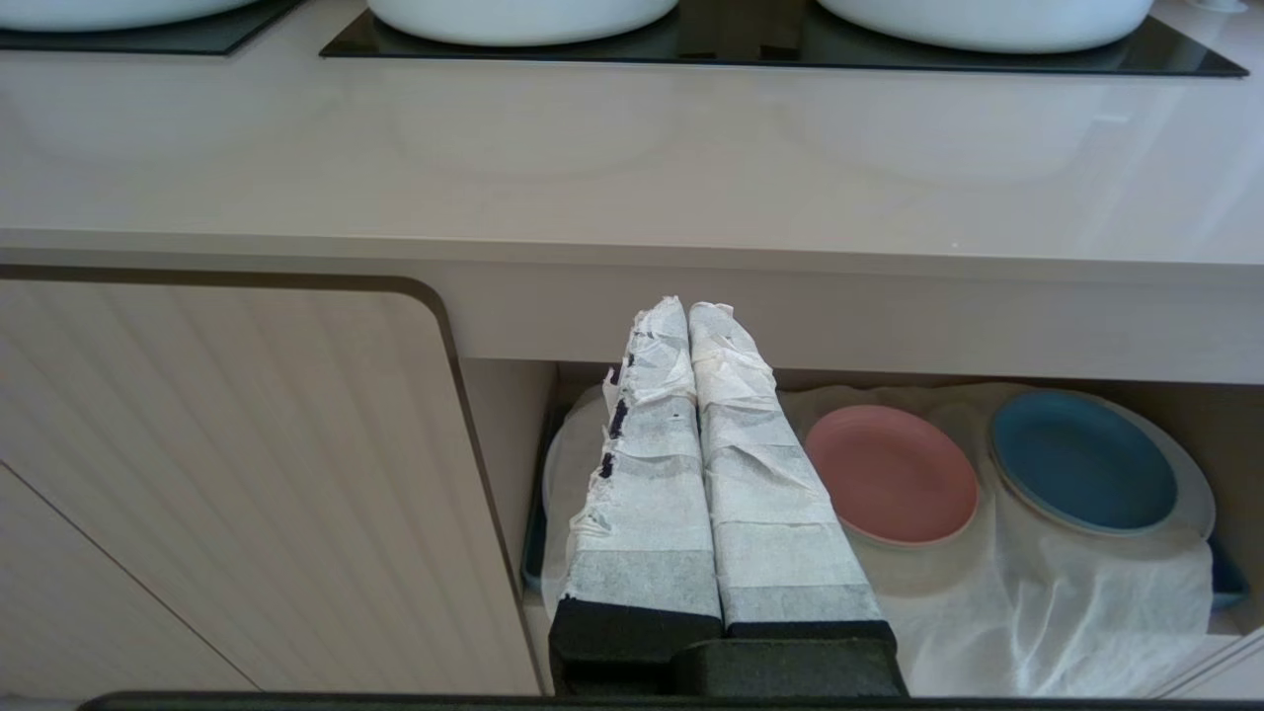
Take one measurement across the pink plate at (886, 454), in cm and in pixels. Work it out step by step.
True span: about 18.8 cm
Edge pixels: (862, 405), (931, 542)
Span in pixels = sqrt((931 - 862)^2 + (542 - 405)^2) = 153 px
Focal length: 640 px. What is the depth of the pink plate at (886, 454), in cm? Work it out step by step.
Distance = focal length * true span / span in pixels = 640 * 18.8 / 153 = 78.6 cm
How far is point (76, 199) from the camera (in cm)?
38.8
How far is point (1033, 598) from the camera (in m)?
0.68
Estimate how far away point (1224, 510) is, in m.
0.72
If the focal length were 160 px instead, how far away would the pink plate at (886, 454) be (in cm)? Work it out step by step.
Distance = focal length * true span / span in pixels = 160 * 18.8 / 153 = 19.7 cm
